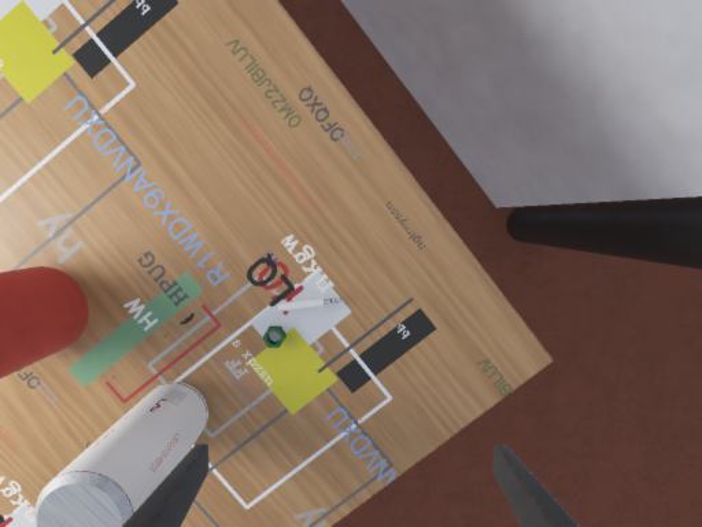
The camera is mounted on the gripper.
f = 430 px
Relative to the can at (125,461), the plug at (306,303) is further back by 0.098 metres.
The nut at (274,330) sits 0.346 metres from the camera.
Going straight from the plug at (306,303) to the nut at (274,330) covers 0.033 metres.
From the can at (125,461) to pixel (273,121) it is 0.251 metres.
